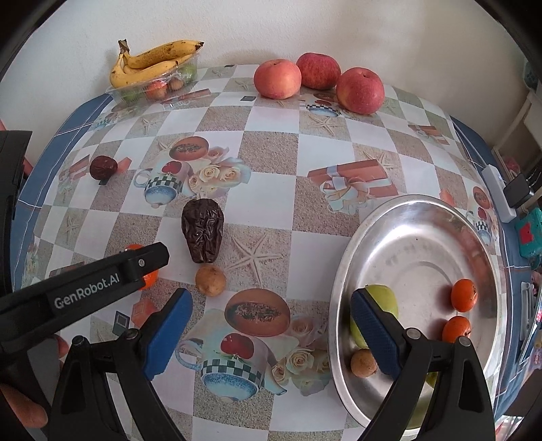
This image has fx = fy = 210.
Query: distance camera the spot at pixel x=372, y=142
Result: 8.9 inches
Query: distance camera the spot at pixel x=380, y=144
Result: 8.9 inches
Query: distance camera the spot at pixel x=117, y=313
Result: 6.0 inches
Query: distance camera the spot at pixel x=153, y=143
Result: 9.3 inches
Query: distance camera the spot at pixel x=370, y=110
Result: 9.6 inches
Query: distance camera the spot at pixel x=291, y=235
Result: 7.3 inches
